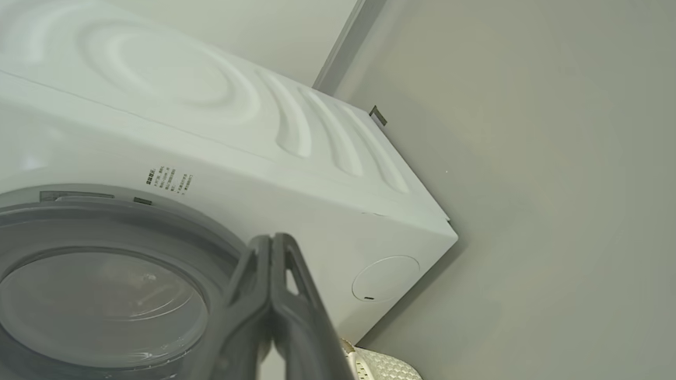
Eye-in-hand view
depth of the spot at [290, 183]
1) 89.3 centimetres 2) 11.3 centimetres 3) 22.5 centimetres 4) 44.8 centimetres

4) 44.8 centimetres

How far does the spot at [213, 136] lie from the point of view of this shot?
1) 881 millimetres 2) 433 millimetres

2) 433 millimetres

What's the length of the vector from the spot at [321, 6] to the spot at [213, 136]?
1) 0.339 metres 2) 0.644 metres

2) 0.644 metres

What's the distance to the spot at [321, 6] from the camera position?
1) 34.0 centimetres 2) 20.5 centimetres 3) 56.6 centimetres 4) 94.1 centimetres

4) 94.1 centimetres

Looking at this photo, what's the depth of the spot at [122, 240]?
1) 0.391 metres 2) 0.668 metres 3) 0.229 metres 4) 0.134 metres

1) 0.391 metres

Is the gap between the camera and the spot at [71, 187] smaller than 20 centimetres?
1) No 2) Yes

1) No

